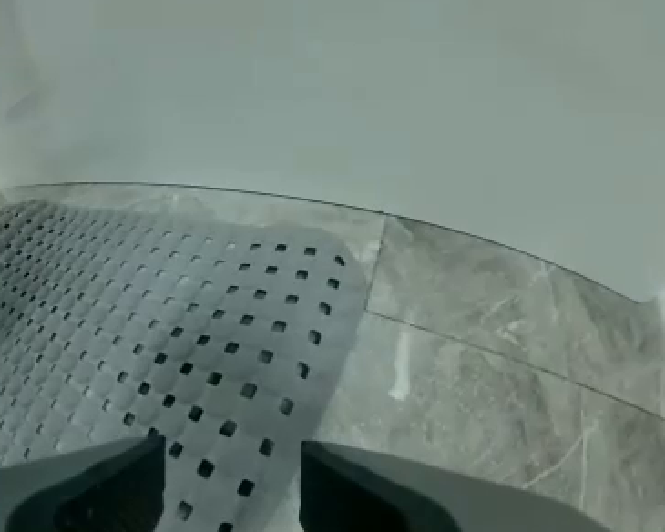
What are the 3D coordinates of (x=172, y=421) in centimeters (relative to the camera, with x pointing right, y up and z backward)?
(-11.1, -11.4, -15.6)

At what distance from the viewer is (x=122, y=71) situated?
233 mm

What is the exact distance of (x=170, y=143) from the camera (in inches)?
11.75

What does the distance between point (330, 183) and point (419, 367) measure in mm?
203

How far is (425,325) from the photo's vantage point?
0.244 meters

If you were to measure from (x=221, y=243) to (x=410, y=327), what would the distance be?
19.9 centimetres

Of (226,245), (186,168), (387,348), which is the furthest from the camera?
(186,168)

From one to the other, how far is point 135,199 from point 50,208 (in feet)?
0.655

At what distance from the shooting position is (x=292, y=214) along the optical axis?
0.315 metres

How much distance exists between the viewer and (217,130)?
11.11 inches

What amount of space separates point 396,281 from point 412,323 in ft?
0.142

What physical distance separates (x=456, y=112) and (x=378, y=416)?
0.838 feet

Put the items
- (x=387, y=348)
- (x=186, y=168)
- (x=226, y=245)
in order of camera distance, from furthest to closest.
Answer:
(x=186, y=168) > (x=226, y=245) > (x=387, y=348)

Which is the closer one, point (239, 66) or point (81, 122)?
point (239, 66)

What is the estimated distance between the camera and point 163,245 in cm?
26.6

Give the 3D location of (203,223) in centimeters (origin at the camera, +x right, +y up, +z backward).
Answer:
(-14.4, 5.3, -29.2)

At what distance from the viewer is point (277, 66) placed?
233mm

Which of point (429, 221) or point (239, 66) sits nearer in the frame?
point (239, 66)

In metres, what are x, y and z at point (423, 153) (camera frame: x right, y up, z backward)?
(0.089, 0.105, -0.268)

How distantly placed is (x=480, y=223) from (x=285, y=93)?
0.232 m

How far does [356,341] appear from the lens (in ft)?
0.742

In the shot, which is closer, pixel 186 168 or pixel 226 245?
pixel 226 245

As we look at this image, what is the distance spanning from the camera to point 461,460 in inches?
7.10
